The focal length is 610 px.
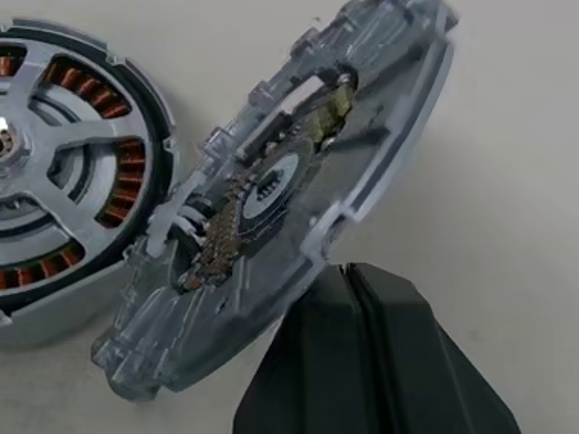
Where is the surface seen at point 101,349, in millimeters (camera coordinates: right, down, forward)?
(-36, 26, 117)

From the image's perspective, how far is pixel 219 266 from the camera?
10.1 centimetres

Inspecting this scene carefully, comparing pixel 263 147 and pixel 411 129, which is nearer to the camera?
pixel 411 129

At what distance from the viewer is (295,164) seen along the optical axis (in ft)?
0.366

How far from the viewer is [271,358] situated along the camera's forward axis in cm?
7.6

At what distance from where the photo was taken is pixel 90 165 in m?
0.167

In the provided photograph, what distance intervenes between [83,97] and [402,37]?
0.360ft

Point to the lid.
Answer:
(283, 184)

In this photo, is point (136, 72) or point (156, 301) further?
point (136, 72)

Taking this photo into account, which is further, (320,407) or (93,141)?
(93,141)

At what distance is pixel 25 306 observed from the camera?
0.148m

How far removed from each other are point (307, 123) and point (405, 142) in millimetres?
52

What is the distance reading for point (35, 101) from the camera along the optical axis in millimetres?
170

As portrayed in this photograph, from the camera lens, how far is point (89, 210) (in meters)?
0.159

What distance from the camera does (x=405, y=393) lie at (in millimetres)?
64

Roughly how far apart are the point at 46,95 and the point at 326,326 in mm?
131

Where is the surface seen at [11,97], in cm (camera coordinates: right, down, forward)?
(-7.6, -3.3, 16.3)

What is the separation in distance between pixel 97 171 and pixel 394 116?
11.0 cm
